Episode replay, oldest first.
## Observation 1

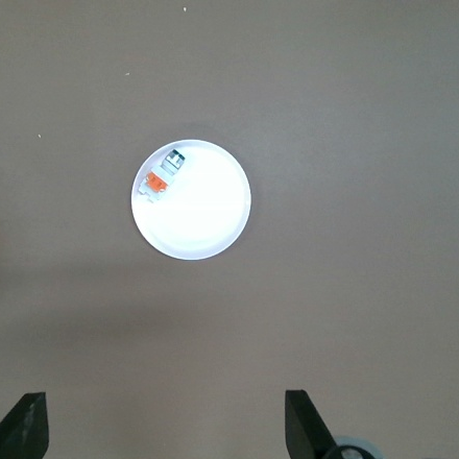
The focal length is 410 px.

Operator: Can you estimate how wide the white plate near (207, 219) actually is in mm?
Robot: About 185 millimetres
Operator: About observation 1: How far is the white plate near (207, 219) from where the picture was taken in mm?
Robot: About 640 millimetres
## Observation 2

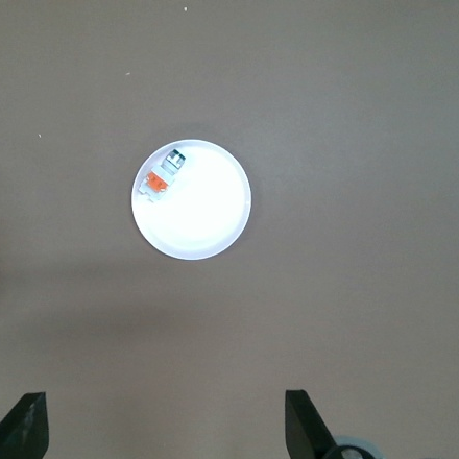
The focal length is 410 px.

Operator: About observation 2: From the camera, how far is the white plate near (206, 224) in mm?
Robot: About 641 millimetres
